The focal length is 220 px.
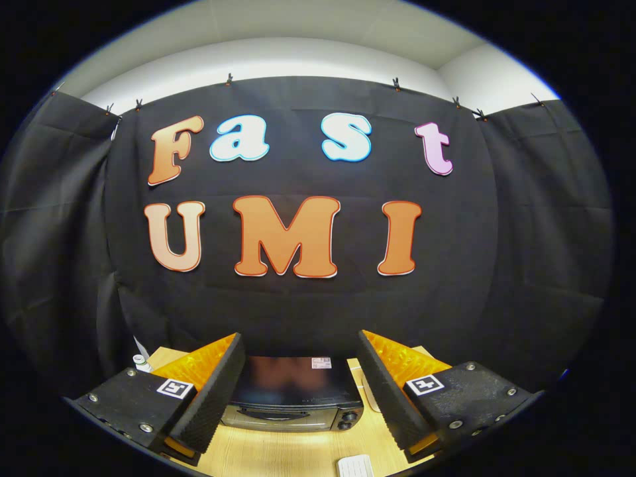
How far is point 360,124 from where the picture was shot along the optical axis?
749 mm

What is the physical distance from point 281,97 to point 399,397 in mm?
1012

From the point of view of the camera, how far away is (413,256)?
78.2 cm

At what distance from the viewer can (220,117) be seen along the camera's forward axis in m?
0.70

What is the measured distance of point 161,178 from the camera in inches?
27.17

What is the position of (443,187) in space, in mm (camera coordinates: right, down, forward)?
(536, -252, 788)

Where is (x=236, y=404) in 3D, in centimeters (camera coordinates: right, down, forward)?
(-15.0, 37.3, 27.8)

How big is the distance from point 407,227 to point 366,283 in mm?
286

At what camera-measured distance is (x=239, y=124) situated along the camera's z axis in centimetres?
70.9

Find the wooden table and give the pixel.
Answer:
(279, 454)

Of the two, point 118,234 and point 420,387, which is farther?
point 118,234

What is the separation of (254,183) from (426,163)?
0.70 m

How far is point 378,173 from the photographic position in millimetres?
757

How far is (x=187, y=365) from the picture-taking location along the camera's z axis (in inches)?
3.14

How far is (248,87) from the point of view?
0.70m

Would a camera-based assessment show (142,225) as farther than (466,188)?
No

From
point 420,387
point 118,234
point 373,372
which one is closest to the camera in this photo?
point 420,387

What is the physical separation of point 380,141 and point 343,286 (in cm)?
65.6
